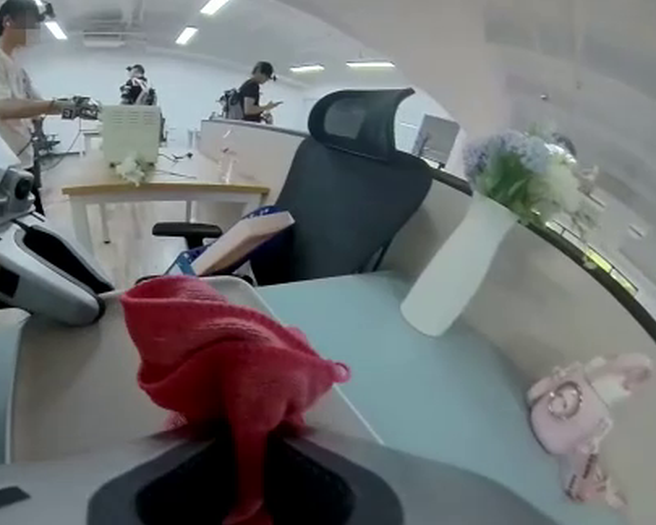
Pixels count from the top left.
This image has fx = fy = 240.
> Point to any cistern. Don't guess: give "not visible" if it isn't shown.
not visible
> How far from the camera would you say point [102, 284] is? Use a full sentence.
The distance between the lens and point [102, 284] is 138 mm.
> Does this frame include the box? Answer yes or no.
Yes.
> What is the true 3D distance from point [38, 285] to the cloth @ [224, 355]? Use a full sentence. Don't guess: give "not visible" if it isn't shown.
Point [38, 285] and the cloth @ [224, 355] sit about 137 mm from each other.
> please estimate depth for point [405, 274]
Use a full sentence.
The distance from the camera to point [405, 274] is 621 mm.
